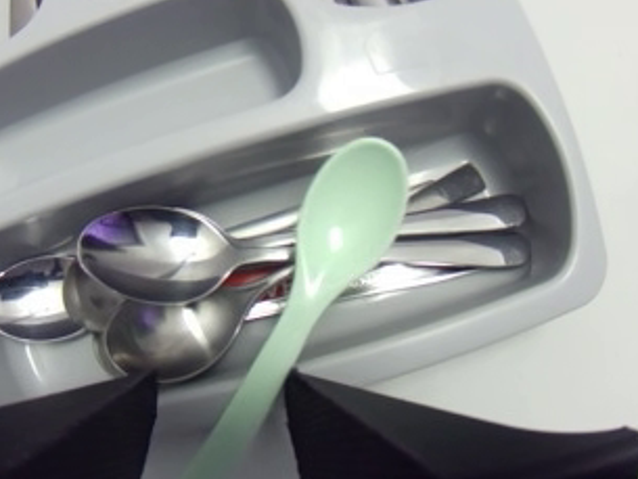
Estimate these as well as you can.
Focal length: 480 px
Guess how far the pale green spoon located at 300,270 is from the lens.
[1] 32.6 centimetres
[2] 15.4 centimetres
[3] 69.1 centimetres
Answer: 2
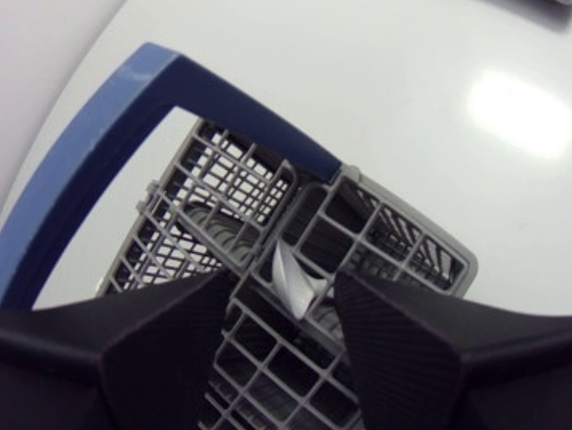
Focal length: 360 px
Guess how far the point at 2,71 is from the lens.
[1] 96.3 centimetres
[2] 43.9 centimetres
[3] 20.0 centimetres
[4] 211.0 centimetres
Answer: 2
